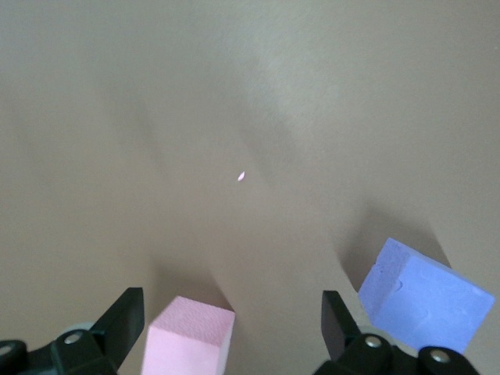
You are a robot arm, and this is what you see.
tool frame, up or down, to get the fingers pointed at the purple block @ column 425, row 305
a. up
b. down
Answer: b
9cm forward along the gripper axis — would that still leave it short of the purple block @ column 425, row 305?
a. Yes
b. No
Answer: b
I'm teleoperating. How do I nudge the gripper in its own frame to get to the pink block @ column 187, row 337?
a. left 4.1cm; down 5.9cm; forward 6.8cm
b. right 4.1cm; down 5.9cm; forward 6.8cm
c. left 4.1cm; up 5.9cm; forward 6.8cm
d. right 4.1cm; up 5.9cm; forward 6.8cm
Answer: a
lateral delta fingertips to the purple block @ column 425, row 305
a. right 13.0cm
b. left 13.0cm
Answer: a
